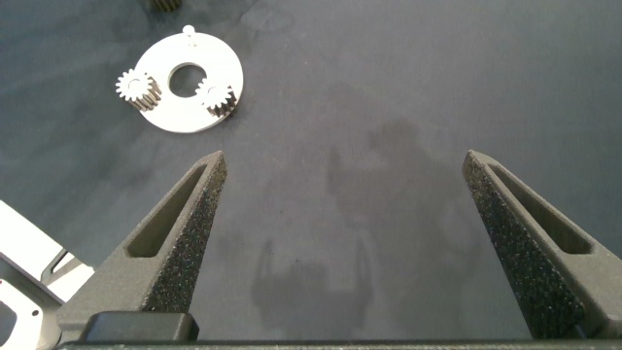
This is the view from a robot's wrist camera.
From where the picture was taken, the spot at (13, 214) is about 14.6in away.
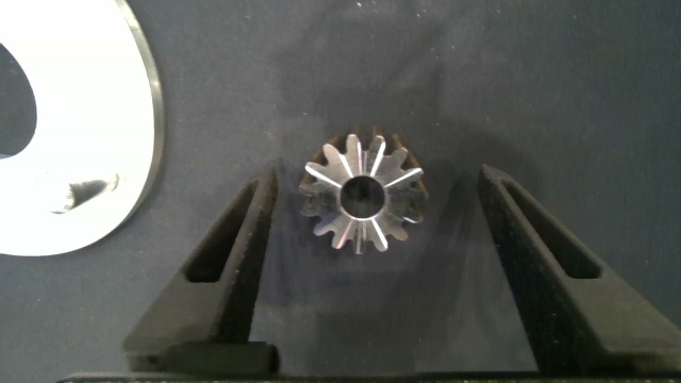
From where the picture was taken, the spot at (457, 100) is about 5.0in away.
